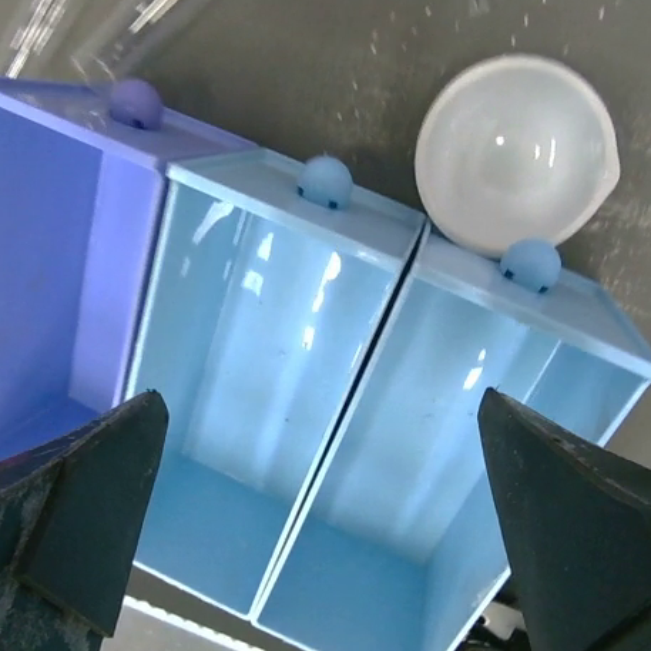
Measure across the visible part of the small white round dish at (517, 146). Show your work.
Real span: about 6.5 cm
Edge pixels: (416, 173), (614, 133)
Span in the image = sqrt((614 - 416)^2 + (173 - 133)^2) = 202 px
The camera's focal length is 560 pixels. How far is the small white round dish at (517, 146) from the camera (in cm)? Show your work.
Distance from the camera = focal length * real span / span in the image = 560 * 6.5 / 202 = 18.0 cm
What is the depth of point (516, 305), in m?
0.156
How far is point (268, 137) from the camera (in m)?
0.229
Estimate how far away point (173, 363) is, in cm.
22.9
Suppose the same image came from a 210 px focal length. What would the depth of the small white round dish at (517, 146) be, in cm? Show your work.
Distance from the camera = focal length * real span / span in the image = 210 * 6.5 / 202 = 6.8 cm
